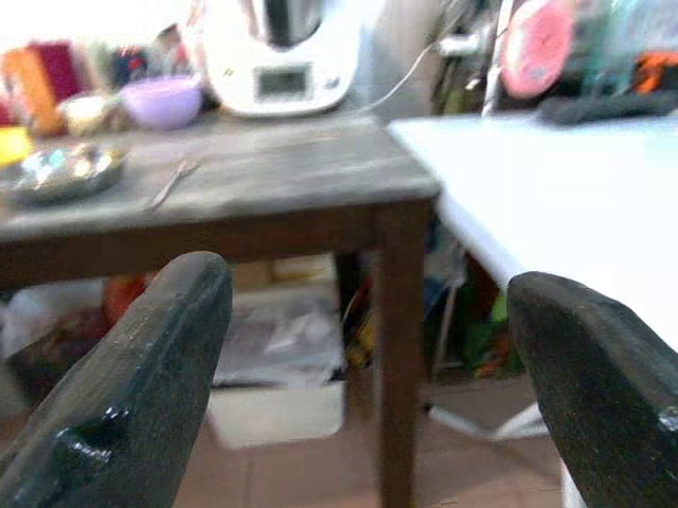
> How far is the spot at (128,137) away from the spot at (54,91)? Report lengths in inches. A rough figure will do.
About 13 in.
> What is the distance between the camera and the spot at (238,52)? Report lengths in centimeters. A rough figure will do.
About 82 cm.
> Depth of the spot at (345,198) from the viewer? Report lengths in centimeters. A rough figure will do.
About 47 cm.
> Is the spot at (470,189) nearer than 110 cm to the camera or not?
Yep.
